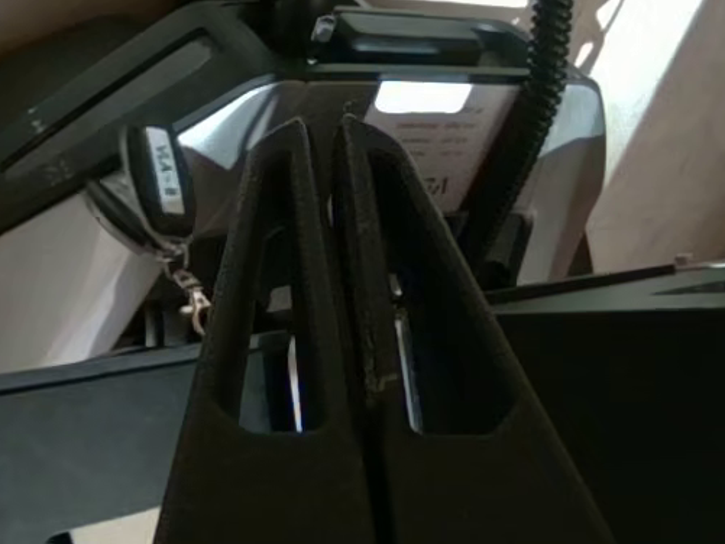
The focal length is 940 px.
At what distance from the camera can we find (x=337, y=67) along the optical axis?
457 millimetres

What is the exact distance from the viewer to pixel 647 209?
4.088 feet

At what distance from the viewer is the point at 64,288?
1.313 ft

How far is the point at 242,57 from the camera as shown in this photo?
435 mm

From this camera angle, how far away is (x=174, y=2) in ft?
2.162

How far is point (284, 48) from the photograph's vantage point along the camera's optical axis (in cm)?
45.0

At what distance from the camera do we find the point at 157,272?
1.301 ft

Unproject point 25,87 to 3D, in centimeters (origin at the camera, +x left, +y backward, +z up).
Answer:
(18.6, -49.7, 10.1)

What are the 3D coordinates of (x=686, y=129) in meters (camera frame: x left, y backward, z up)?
(-0.380, -1.165, 0.171)

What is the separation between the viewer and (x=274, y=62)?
1.430ft

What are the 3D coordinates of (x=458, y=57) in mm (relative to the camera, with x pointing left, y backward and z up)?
(-50, -508, 115)

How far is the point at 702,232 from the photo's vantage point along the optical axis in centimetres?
137.5
